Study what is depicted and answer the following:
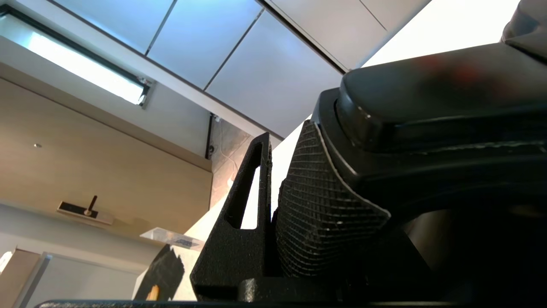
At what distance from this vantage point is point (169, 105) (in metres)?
3.932

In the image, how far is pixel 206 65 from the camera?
1559 mm

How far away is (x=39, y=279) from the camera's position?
1.532 m

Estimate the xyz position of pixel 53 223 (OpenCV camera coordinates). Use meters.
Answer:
(-1.619, 0.477, 2.015)

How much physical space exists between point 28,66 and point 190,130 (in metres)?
1.805

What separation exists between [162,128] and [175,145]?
478 millimetres

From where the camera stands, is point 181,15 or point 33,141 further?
point 33,141

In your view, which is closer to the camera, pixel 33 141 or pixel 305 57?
pixel 305 57

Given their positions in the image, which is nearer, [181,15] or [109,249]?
[181,15]

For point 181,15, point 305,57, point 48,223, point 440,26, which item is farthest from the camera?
point 48,223

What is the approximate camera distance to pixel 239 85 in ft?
5.605

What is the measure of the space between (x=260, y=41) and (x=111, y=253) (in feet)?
6.401

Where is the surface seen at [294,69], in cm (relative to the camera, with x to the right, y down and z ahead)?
(12.9, -54.8, 169.5)

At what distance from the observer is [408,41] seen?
0.453m

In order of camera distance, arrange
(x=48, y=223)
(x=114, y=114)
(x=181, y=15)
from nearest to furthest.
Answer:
1. (x=181, y=15)
2. (x=48, y=223)
3. (x=114, y=114)

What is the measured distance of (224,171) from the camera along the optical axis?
3.097 m

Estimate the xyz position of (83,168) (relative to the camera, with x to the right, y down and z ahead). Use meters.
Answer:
(-1.626, 0.083, 2.353)

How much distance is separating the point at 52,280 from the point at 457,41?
210.0cm

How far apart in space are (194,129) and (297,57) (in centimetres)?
264.3

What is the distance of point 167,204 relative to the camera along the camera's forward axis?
2.744 meters

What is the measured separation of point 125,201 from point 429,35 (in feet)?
8.657

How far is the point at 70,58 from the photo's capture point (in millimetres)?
3127

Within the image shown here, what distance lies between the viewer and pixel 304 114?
76.86 inches
